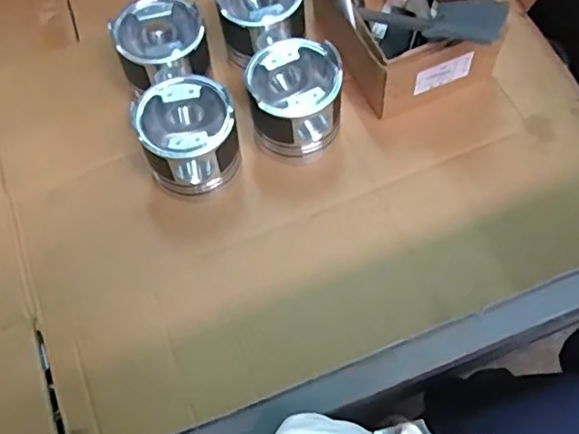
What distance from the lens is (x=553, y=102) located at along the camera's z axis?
0.678 metres

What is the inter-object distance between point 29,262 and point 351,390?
0.427 metres

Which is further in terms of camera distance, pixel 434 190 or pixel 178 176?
pixel 434 190

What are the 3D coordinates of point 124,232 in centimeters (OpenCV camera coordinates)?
(-17.8, 1.7, 63.8)

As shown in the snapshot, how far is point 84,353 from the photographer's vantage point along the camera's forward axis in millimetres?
593

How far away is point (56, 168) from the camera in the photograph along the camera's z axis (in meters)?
0.662

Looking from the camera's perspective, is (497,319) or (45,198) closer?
(497,319)

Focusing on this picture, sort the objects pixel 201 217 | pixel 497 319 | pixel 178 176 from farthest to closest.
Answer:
pixel 201 217, pixel 178 176, pixel 497 319

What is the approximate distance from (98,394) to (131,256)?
14.2 centimetres

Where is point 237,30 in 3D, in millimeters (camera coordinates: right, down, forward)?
(-58, -208, 654)

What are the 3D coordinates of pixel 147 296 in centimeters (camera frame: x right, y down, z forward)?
(-14.8, 8.3, 61.6)

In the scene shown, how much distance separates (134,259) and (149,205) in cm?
6.2

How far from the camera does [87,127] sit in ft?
2.240

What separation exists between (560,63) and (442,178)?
21.7 cm

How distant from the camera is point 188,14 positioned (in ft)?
2.103

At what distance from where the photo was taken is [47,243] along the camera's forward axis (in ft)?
2.083

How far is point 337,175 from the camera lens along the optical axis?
0.657 meters

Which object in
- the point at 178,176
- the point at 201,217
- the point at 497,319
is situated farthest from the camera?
the point at 201,217

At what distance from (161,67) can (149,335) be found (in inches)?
11.06

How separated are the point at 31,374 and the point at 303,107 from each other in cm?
37.6

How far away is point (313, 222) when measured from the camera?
2.099 feet

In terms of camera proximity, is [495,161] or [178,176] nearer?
[178,176]

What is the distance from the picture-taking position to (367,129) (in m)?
0.676
